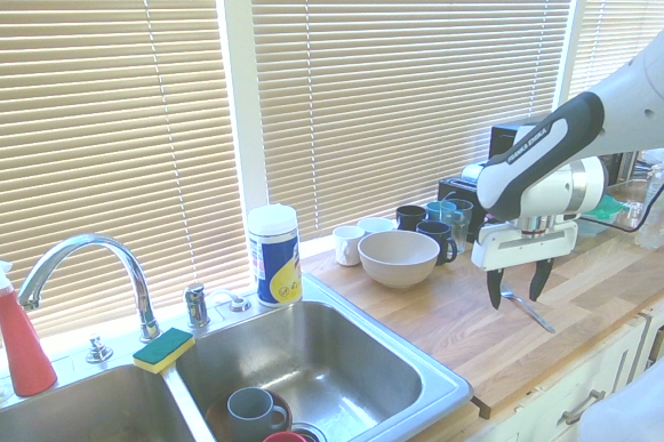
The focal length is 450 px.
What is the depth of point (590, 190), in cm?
64.3
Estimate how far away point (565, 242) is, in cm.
82.6
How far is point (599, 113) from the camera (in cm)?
48.9
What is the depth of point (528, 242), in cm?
80.9
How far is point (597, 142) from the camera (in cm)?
50.3
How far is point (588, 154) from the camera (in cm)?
52.5
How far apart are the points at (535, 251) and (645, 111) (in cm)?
40.0
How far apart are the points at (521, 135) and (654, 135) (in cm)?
27.1
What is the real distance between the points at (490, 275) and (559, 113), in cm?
38.0
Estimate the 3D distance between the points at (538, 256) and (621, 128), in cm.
38.7
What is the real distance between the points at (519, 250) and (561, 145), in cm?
31.9
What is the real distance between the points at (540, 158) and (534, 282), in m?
0.39
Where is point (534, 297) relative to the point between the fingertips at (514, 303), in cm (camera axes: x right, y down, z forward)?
3.9, -1.1, 0.1
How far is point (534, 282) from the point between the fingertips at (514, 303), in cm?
5.4
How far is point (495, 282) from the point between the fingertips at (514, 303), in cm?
8.7
